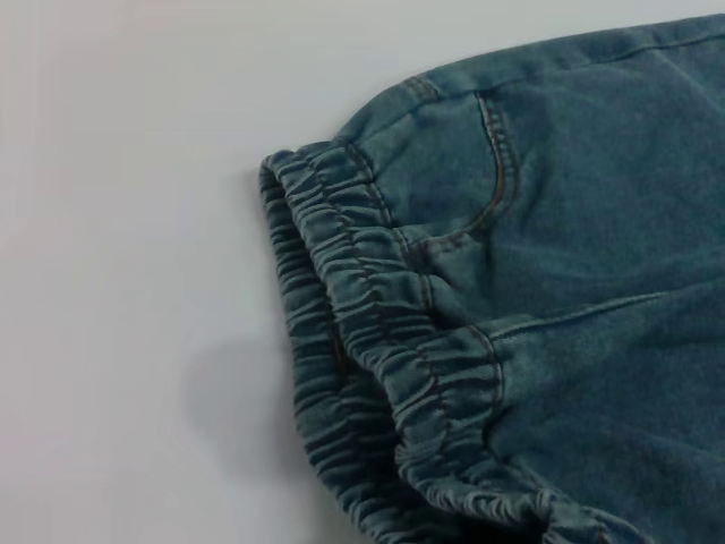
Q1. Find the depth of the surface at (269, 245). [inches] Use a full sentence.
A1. The depth of the surface at (269, 245) is 11.6 in.

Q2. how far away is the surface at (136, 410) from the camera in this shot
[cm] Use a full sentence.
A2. The surface at (136, 410) appears at a camera distance of 25.9 cm.

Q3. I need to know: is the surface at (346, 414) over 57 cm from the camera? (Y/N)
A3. N.

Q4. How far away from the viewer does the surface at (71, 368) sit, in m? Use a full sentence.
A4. Along the camera's viewing axis, the surface at (71, 368) is 0.264 m out.

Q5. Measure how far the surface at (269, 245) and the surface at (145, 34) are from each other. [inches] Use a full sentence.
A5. The estimated distance from the surface at (145, 34) to the surface at (269, 245) is 5.4 in.

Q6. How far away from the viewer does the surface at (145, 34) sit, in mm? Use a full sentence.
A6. From the lens, the surface at (145, 34) is about 347 mm away.

